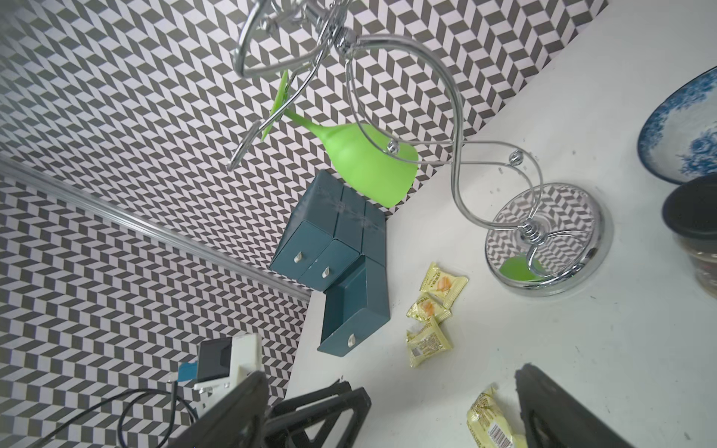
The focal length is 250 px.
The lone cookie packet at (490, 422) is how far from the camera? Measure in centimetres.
25.8 cm
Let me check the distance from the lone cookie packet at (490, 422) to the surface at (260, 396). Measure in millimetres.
267 mm
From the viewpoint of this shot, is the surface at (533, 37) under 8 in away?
No
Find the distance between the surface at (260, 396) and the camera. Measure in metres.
0.089 m
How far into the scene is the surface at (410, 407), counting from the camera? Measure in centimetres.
36.1 cm
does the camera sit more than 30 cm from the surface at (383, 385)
Yes
